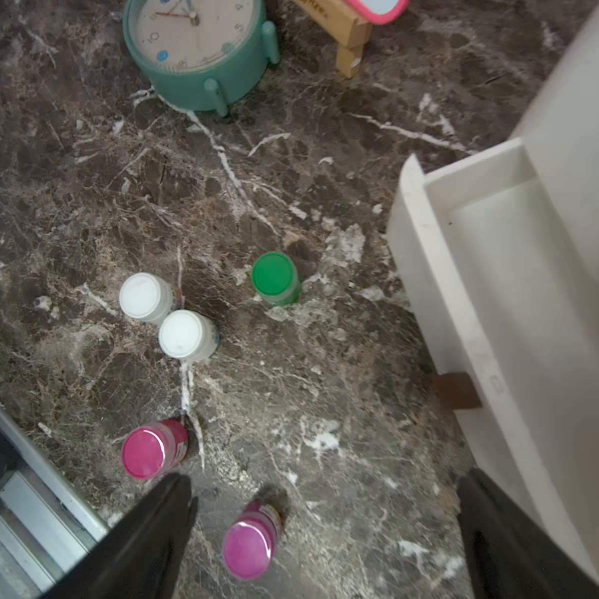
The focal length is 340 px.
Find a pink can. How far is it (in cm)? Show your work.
Position in the image: (251, 539)
Opposite edges: (233, 522), (274, 554)
Size in the image = √((274 - 233)² + (554 - 522)²) = 52 px
True size ≈ 3.2 cm
Depth = focal length · true size / size in the image = 340 · 3.2 / 52 = 20.9 cm
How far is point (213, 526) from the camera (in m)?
0.248
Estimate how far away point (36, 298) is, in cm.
29.1
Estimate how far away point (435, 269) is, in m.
0.193
